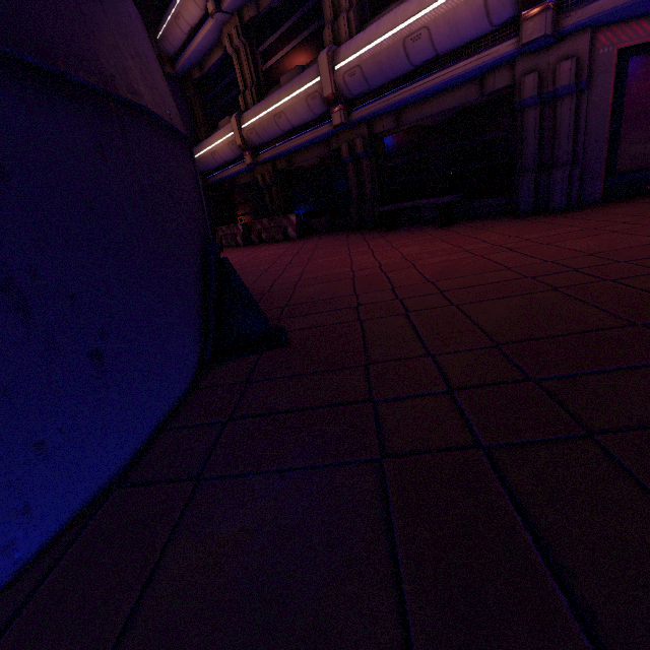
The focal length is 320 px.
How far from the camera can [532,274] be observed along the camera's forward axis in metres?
3.39

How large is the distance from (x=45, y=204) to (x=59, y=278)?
0.25 metres

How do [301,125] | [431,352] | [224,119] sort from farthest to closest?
[224,119] > [301,125] > [431,352]

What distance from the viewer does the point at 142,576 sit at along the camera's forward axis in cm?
117

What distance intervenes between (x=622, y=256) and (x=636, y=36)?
5.31 m

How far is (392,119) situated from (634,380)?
9.31 metres

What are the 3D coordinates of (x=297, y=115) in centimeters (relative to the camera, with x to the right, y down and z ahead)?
(-86, -645, 999)

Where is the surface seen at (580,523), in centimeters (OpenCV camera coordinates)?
(83, 65, 106)

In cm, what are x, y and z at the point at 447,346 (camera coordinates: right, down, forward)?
(87, 16, 231)

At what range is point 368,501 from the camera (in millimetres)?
1283

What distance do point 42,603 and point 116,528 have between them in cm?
29

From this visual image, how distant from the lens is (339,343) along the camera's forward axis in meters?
2.71

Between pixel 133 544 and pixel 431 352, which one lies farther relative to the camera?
pixel 431 352

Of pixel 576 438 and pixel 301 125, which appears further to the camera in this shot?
pixel 301 125

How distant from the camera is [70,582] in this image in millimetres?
1204

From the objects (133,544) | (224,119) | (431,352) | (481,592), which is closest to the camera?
(481,592)

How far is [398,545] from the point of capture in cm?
110

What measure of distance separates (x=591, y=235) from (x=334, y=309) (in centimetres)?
378

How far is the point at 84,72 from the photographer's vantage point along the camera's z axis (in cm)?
132

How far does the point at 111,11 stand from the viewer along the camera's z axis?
1611mm

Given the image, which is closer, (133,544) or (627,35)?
(133,544)

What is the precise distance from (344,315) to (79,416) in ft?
7.79

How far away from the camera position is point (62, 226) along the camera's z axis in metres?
1.18
